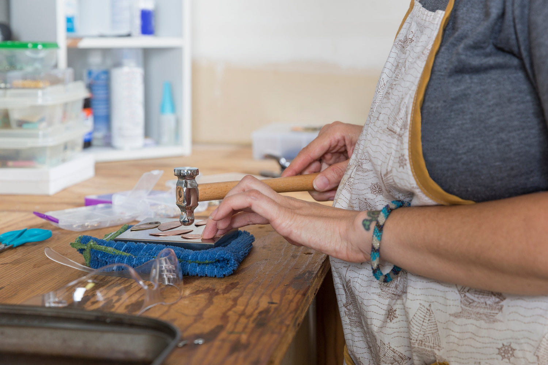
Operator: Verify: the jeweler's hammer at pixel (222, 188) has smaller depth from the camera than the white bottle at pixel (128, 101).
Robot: Yes
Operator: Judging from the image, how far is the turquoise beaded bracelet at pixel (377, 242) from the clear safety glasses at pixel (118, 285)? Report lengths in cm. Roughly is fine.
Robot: 24 cm
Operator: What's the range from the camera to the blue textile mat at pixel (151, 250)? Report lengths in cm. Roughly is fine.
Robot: 77 cm
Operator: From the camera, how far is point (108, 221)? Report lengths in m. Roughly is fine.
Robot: 0.94 m
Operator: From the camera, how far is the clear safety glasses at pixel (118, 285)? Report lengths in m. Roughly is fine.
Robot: 0.73 m
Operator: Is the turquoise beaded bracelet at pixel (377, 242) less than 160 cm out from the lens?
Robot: Yes
